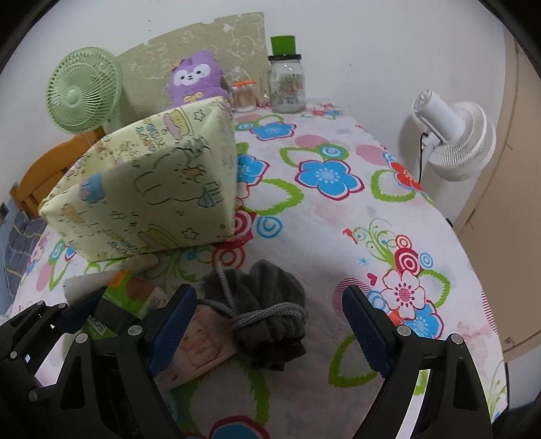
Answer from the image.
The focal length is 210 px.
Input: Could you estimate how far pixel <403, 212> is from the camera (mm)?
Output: approx. 185 millimetres
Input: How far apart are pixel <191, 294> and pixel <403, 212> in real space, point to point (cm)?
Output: approx. 20.7 centimetres
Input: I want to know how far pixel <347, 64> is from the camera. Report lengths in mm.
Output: approx. 412 millimetres
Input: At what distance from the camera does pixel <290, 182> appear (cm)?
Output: approx. 23.1 centimetres
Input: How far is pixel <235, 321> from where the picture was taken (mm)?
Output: approx. 102 millimetres
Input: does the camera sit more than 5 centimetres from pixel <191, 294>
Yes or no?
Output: yes
